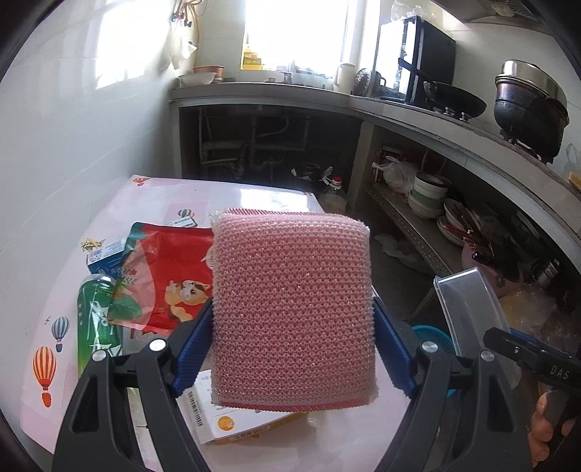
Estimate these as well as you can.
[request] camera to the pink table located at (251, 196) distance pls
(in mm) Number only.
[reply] 499
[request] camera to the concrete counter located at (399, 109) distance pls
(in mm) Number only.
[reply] 573
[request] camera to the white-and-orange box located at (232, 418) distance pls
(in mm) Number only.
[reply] 135
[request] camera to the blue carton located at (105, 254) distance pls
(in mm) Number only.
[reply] 238
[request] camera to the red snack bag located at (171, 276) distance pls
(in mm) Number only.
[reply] 212
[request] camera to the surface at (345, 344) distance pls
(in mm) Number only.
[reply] 82
